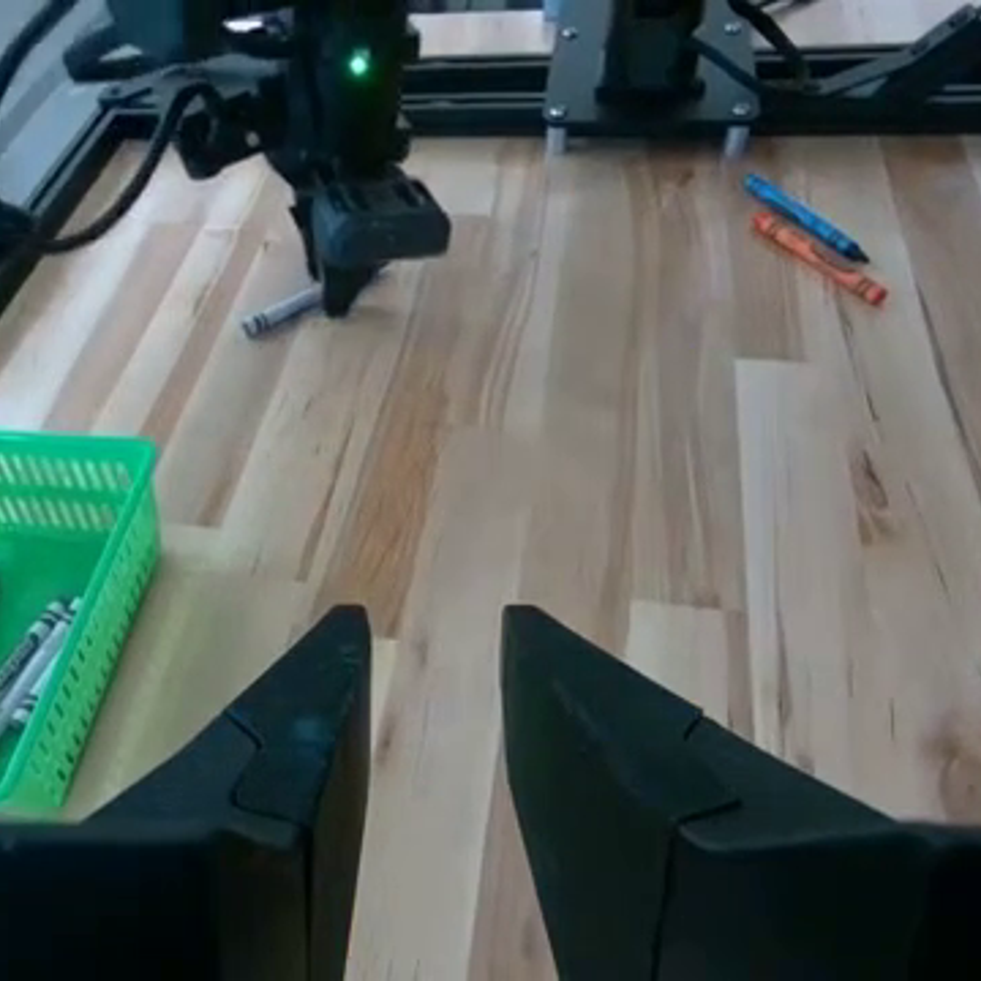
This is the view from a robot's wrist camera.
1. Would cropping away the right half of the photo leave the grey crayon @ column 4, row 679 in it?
Yes.
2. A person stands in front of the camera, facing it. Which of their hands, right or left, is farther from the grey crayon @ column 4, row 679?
Left.
